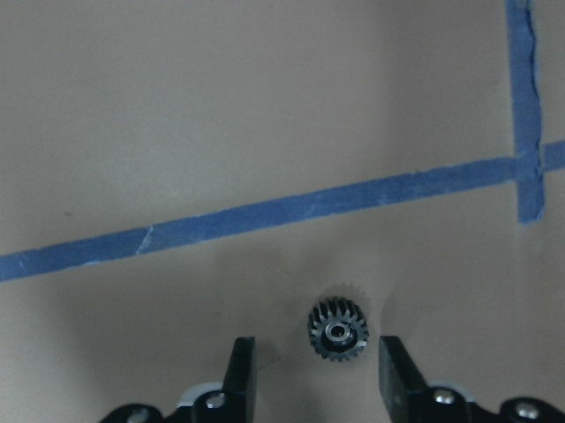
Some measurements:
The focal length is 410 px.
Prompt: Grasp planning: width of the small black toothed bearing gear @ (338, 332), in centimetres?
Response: 2.2 centimetres

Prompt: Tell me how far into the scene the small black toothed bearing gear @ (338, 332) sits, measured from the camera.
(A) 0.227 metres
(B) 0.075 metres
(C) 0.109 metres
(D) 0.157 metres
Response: (D)

